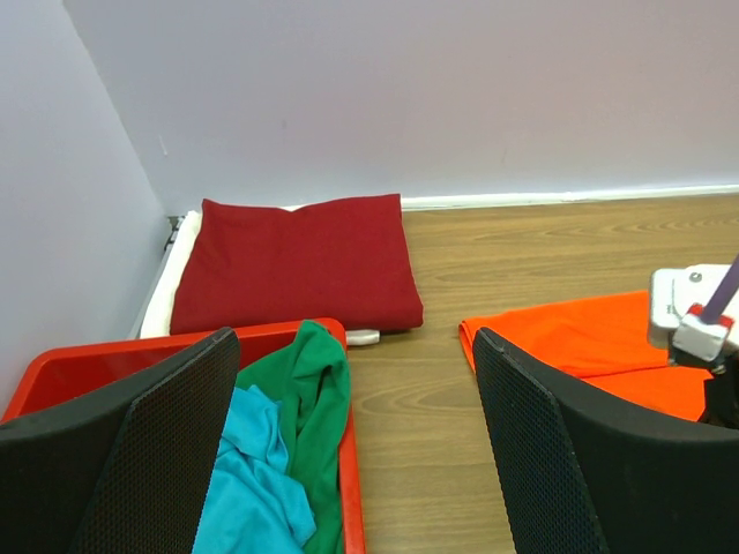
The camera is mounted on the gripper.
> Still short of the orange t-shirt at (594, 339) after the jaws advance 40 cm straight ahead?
Nope
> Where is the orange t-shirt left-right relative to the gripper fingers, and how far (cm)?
Looks like 24.5 cm to the right.
